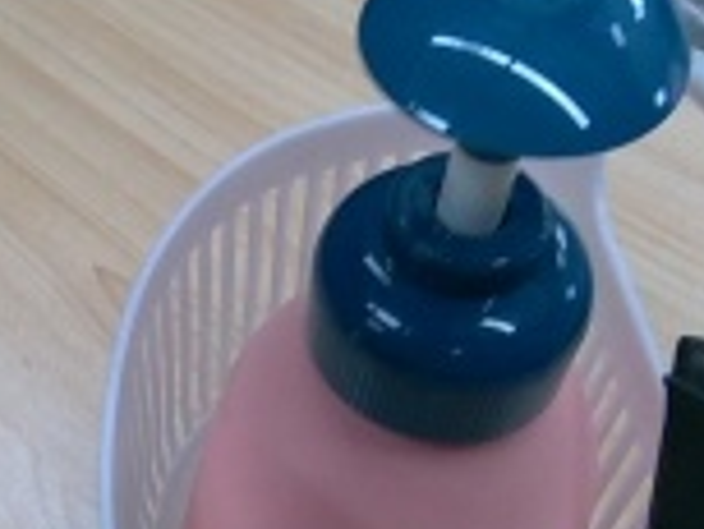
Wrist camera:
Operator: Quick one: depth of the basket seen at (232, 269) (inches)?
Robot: Close to 8.1 in.
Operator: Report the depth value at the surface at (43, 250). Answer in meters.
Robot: It's 0.298 m away.
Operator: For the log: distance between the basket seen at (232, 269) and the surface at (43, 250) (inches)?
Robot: Around 4.6 in.
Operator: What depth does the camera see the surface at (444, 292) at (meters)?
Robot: Roughly 0.129 m from the viewpoint.
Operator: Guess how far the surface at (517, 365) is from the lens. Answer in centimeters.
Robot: The surface at (517, 365) sits about 13.1 cm away.
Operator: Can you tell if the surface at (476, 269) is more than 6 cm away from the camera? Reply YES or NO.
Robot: YES
